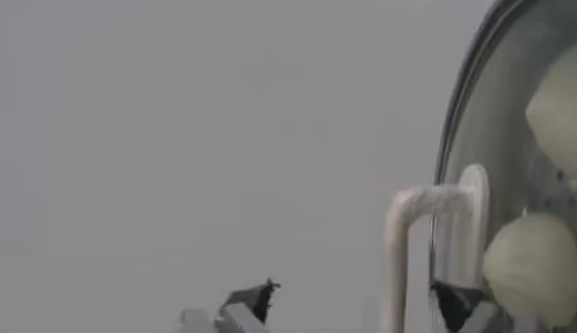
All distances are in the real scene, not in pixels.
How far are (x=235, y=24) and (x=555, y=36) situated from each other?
1.329 feet

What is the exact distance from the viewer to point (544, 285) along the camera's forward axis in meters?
0.262

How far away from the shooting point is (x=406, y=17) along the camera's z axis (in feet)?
1.882

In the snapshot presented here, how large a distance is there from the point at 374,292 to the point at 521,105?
296 millimetres

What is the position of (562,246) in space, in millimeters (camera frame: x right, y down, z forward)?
(172, 50, 266)

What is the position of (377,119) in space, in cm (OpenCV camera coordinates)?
(10.9, -5.6, 54.8)

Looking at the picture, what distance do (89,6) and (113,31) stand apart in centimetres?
4.1

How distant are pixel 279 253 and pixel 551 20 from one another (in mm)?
366

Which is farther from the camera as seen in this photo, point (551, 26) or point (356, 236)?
point (356, 236)

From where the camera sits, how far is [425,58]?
1.850 feet

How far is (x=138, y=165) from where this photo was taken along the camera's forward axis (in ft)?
1.713

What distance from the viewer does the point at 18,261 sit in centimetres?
49.3

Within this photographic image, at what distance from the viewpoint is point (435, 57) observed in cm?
56.4

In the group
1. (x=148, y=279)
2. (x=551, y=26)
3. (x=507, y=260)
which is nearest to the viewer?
(x=551, y=26)

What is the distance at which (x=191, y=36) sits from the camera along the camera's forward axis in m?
0.561

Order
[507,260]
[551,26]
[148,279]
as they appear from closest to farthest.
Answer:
[551,26] < [507,260] < [148,279]

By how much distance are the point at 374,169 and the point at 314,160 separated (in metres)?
0.073

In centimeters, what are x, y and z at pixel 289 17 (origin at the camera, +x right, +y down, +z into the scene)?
(0.3, -18.3, 57.2)

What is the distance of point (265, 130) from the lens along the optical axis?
0.542 m

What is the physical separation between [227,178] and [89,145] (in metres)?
0.154

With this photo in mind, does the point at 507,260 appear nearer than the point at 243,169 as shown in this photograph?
Yes

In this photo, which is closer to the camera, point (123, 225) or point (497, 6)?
point (497, 6)

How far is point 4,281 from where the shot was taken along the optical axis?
488mm
